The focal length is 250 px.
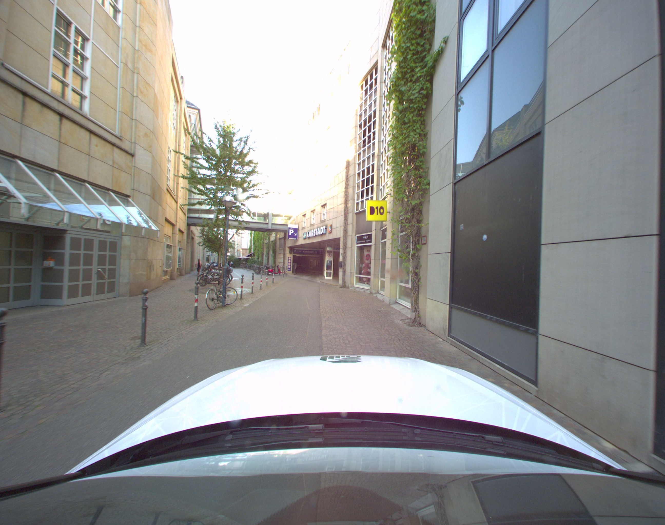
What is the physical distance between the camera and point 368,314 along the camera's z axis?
7483 millimetres

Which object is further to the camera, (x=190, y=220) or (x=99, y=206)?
(x=190, y=220)

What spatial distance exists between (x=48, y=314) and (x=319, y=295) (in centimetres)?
853

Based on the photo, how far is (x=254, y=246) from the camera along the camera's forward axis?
2070 inches

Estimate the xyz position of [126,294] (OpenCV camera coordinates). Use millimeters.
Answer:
(-8127, 1272, 9613)

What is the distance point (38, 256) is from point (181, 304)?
4.07 metres

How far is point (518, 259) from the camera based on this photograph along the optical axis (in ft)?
10.3

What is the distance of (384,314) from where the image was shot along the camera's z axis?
24.7 ft

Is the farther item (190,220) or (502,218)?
(190,220)

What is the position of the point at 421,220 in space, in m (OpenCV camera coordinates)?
(2.18, -1.04, 6.43)

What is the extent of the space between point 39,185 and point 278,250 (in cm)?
2800

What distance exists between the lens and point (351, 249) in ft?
50.2

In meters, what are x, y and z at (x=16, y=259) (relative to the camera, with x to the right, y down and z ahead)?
(-9.00, -0.04, 6.97)

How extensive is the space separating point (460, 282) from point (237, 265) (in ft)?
170

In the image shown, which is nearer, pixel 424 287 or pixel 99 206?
pixel 424 287

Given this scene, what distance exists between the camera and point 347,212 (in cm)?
1566

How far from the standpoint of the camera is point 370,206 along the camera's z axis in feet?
32.3

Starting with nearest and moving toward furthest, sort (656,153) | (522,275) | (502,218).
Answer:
(656,153) < (522,275) < (502,218)

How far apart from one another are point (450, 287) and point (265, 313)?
5334mm

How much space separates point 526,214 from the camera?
305 centimetres

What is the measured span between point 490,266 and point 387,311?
455cm

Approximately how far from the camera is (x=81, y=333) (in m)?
5.26

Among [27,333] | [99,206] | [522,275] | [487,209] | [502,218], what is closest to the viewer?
[522,275]
